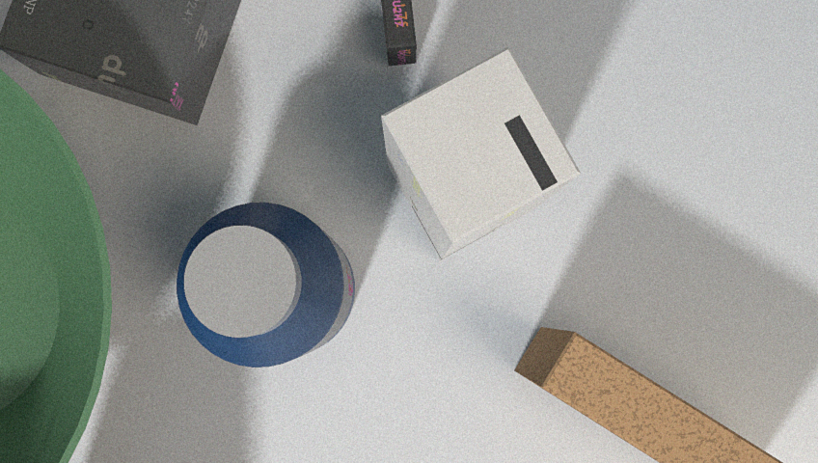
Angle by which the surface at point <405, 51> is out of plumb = 0°
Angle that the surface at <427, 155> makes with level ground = 0°
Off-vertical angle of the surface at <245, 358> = 30°
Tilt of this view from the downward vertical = 5°
